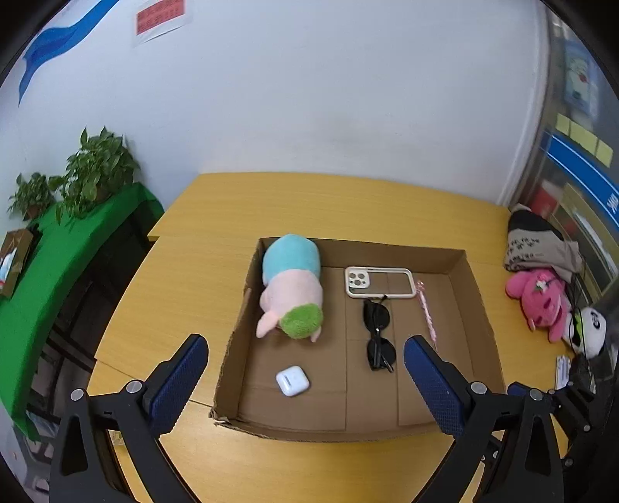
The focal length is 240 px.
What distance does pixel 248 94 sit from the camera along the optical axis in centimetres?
60.3

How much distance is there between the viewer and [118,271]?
0.95m

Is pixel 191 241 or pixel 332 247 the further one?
pixel 191 241

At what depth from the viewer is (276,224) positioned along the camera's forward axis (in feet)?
1.97

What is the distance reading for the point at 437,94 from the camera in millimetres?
514

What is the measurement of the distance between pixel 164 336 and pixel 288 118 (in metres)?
0.71

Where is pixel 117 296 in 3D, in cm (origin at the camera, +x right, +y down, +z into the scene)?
(-100.0, 16.5, 96.5)

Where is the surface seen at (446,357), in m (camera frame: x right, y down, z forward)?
(0.260, 0.171, 0.362)

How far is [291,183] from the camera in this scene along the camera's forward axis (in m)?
0.74

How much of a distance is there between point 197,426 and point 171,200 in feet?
3.21

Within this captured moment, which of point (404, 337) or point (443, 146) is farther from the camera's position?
point (443, 146)

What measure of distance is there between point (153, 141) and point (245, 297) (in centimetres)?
83.4

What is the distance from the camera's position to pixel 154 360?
13.68 inches

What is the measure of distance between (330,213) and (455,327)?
1.407ft

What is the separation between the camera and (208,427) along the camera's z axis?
28.3 centimetres

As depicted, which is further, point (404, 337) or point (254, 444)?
point (404, 337)

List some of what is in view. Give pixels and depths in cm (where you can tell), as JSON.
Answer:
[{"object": "shallow cardboard box", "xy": [480, 310], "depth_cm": 35.4}, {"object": "white earbud case", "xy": [293, 381], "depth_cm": 32.6}, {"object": "pink pen", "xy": [428, 313], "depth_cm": 41.7}, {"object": "clear phone case", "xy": [381, 283]}, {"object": "grey bag", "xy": [542, 244]}, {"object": "pink plush", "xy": [542, 302]}]

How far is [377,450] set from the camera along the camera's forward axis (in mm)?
266
